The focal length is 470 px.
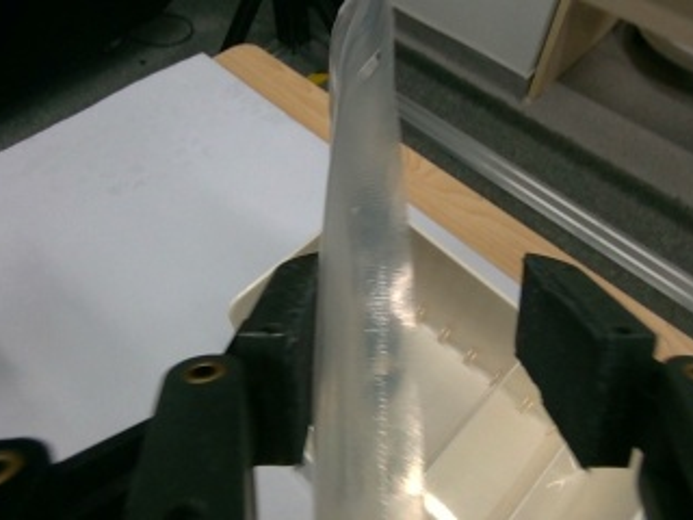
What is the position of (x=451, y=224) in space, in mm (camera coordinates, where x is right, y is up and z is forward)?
(101, 34, 442)

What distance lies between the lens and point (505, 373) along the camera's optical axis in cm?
32.2

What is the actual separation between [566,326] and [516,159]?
1.326 m

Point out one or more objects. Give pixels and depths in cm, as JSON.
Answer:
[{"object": "bin", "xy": [466, 432], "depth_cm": 31.9}]

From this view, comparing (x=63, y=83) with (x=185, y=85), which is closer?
(x=185, y=85)

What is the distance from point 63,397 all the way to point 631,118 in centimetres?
156.1

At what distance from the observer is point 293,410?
0.073 m

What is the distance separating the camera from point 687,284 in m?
1.056

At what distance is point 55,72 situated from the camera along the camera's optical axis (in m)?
1.443

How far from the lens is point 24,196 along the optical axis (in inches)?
17.60

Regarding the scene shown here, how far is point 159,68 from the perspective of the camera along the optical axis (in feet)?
5.138

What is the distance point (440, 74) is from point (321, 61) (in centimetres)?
39.8

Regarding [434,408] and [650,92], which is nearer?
[434,408]

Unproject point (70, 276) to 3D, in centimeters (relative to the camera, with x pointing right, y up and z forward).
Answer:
(-22.4, -1.3, 40.1)

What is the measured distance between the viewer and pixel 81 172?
462mm

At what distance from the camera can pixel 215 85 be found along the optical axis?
526mm

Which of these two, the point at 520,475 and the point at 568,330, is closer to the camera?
the point at 568,330

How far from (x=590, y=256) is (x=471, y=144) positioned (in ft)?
1.486
